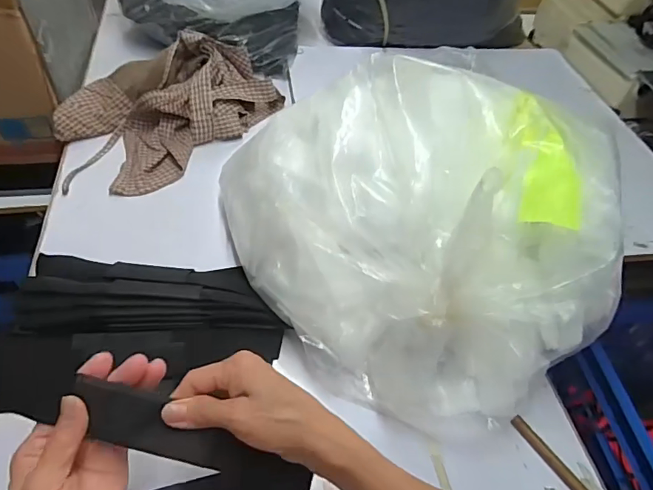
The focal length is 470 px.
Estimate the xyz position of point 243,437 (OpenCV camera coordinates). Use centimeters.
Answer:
(-5.8, 13.4, 32.7)

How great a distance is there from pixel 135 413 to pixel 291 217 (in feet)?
0.832

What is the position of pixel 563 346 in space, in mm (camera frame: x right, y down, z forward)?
(243, 105, 494)

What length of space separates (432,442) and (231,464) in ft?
0.683

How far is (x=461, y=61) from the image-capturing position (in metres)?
0.722

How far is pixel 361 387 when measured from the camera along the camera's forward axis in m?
0.526

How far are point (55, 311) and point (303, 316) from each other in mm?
280

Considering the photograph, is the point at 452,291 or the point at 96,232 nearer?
the point at 452,291

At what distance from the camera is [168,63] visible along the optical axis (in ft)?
2.631

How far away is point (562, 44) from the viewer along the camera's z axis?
1036 mm

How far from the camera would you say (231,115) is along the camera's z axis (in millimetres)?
799

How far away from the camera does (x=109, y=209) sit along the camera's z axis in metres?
0.678

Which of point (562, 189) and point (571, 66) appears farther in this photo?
point (571, 66)

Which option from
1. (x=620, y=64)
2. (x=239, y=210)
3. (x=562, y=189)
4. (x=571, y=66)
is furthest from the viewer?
(x=571, y=66)

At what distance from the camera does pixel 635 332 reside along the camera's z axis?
1.511m

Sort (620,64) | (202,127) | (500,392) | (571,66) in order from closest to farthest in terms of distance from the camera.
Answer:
(500,392), (202,127), (620,64), (571,66)

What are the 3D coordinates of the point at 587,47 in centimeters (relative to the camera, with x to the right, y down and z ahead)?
(52.9, -40.0, 97.7)

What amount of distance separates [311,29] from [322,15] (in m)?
0.041

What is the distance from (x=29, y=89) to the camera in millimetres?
726

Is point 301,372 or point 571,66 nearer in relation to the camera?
point 301,372

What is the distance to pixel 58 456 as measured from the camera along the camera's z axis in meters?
0.298

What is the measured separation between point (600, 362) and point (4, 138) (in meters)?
1.136

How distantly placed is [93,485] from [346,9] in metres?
0.970
